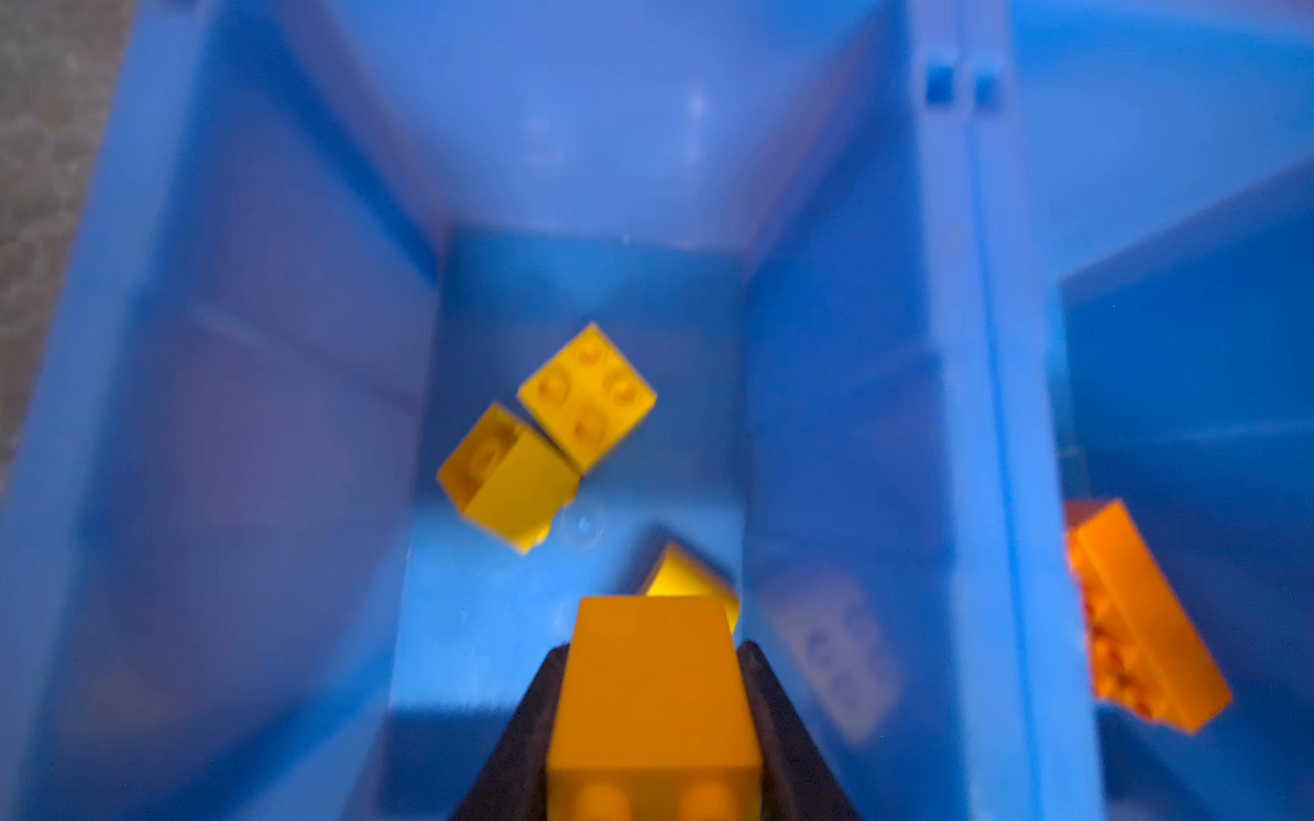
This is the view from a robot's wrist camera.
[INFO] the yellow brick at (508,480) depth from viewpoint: 15.4 centimetres
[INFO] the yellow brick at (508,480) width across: 4.3 centimetres
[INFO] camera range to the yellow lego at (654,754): 6.8 centimetres
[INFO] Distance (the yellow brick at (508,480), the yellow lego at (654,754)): 10.1 centimetres
